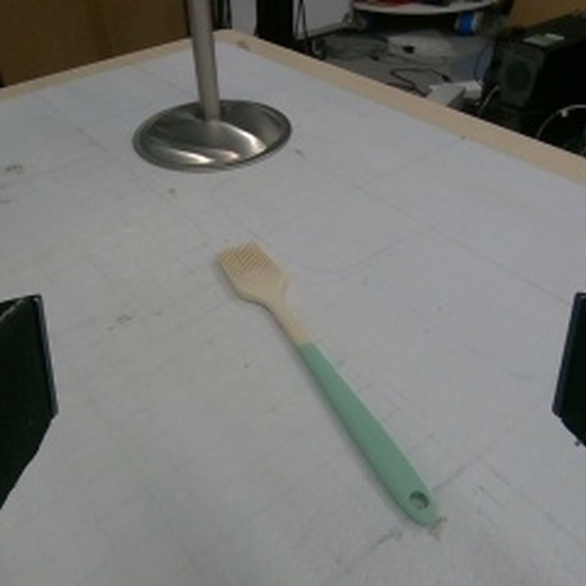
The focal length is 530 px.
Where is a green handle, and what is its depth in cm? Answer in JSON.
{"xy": [389, 462], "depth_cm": 23.3}
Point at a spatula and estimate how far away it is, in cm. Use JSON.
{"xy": [255, 274], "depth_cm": 33.1}
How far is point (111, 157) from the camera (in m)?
0.48
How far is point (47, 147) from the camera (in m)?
0.50
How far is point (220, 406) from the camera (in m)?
0.27
